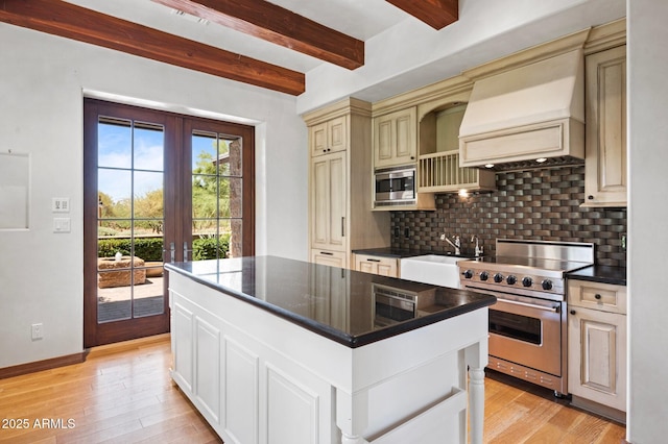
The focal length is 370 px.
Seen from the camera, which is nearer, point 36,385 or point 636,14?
point 636,14

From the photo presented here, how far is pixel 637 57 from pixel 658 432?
1.97 meters

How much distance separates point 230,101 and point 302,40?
1.38 metres

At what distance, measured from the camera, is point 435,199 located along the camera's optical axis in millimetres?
3924

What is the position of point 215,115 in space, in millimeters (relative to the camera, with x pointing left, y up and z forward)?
(1309, 1182, 4062)

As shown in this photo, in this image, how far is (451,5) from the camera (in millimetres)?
2721

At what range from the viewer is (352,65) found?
3.58m

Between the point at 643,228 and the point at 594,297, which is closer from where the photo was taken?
the point at 643,228

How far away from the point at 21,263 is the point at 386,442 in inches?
127

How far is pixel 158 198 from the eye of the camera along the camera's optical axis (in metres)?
3.84

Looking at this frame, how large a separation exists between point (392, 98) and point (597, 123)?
6.28ft

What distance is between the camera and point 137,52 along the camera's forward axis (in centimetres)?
333

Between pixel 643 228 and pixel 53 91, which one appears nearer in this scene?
pixel 643 228

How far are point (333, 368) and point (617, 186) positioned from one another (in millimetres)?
2399

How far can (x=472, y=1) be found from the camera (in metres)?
2.71

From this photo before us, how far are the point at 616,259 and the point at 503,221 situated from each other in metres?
0.89

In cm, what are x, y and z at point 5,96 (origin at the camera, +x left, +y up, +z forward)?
(260, 100, 291)

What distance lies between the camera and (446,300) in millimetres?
1481

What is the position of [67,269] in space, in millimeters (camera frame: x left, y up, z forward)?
(2294, -409, 3164)

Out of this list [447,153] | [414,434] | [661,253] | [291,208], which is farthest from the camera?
[291,208]

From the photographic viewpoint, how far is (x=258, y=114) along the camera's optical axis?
4.31m

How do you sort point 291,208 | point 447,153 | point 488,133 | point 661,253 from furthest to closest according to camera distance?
1. point 291,208
2. point 447,153
3. point 488,133
4. point 661,253

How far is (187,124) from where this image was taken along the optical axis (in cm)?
403
